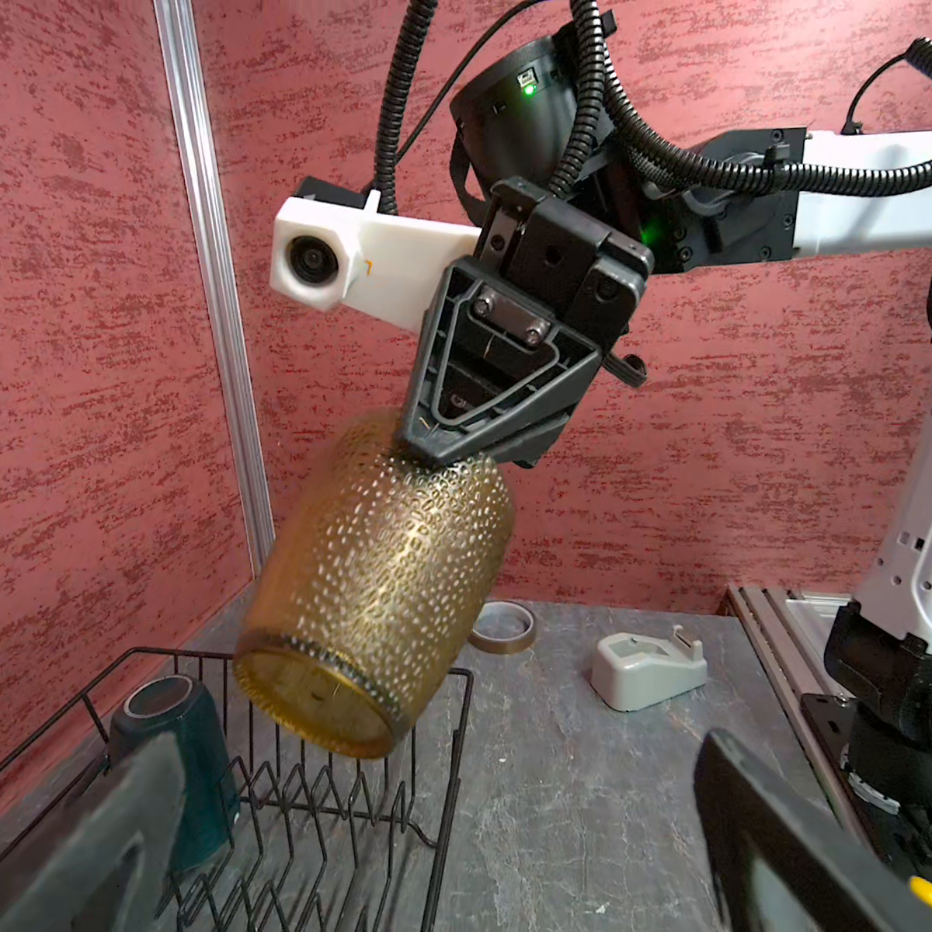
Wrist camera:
left or right from the gripper to the dish rack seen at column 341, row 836: Left.
the dish rack approach depth from the jaw tips: 8 in.
Aim at the dish rack image vertical direction: Down.
